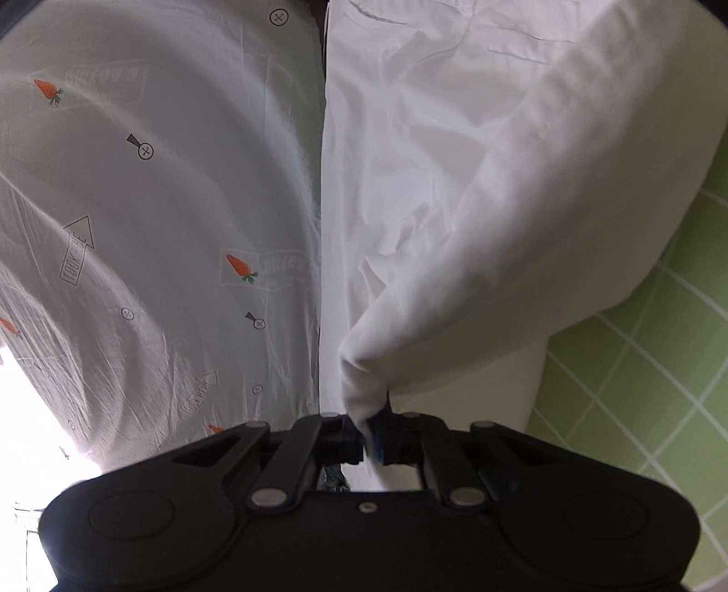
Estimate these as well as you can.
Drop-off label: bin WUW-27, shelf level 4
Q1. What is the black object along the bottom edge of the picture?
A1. It is your own gripper, with its jaws pointing into the scene.

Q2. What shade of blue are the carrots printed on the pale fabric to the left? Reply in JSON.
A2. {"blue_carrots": false, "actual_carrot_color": "orange"}

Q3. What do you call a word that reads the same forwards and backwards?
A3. It is called a palindrome.

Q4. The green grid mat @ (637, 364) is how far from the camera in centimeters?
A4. about 11.6 centimeters

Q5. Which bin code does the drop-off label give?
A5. The label gives bin WUW-27.

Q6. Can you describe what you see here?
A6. Your black gripper is at a fold of plain white cloth, with a pale printed fabric on the left and a green surface crossed by light lines on the right.

